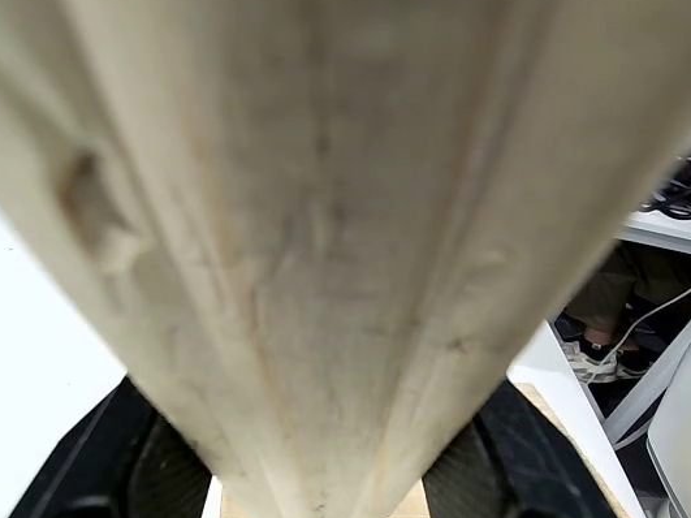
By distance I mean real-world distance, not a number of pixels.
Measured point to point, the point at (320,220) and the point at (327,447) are 4cm apart.
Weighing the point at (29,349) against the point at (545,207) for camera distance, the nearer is the point at (545,207).
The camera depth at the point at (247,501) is 7cm.
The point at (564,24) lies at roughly 3cm from the camera.
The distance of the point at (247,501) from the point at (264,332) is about 5cm.
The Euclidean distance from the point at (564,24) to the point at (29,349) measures 37cm.
